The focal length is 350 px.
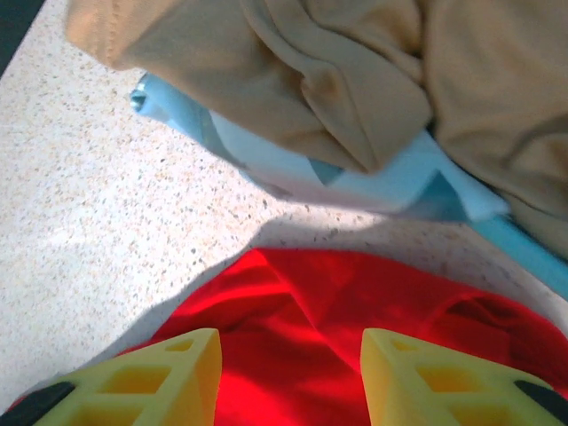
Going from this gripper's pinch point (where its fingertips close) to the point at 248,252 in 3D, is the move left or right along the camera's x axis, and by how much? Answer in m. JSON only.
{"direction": "left", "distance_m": 0.024}

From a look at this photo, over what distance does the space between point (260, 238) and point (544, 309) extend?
0.149m

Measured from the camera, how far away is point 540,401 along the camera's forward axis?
2.24 inches

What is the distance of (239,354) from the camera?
217mm

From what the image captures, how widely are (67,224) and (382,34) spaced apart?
1.106 ft

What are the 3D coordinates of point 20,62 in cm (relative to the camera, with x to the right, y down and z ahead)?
(-25.3, -14.7, 32.9)

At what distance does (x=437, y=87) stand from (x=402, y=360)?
7.0 centimetres

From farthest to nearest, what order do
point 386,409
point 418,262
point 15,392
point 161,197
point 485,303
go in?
point 15,392, point 161,197, point 418,262, point 485,303, point 386,409

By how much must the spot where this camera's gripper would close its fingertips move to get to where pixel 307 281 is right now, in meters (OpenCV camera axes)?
(0.010, 0.000, 0.091)

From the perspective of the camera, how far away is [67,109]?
0.994ft

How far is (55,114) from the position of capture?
1.024ft

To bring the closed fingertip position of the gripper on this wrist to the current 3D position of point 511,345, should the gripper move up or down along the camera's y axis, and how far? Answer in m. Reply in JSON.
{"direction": "down", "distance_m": 0.021}

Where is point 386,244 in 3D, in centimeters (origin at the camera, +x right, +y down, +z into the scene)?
(5.3, 1.5, 18.1)

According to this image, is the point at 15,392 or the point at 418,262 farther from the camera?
the point at 15,392

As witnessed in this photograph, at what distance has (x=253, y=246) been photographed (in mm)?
223

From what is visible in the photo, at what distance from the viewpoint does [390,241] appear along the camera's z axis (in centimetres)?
18.0

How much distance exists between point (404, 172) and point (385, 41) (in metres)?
0.033

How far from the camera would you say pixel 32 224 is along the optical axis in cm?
36.0

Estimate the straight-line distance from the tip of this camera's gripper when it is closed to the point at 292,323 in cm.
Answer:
12.0

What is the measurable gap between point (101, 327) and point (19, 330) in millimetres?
172

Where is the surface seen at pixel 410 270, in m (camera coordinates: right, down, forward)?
(0.060, 0.026, 0.166)

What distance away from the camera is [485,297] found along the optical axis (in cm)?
14.8

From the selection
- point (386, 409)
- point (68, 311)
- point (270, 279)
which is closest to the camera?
point (386, 409)

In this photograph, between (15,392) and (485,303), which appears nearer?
(485,303)

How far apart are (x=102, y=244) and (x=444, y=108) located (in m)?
0.297

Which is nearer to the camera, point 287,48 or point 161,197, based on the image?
point 287,48

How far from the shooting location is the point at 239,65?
85 millimetres
